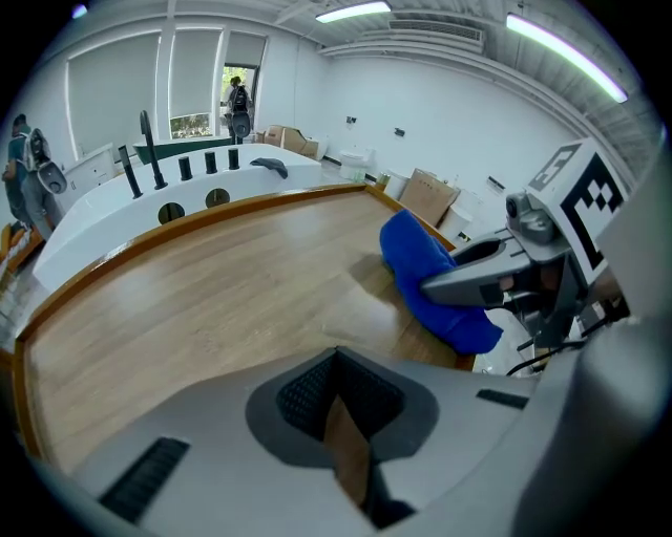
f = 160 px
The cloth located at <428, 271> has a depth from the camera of 13.9cm.
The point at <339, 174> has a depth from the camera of 273.0cm.
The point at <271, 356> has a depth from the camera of 9.8cm.
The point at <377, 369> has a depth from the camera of 7.1cm.
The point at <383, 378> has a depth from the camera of 6.2cm.
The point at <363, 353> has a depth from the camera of 9.4cm.
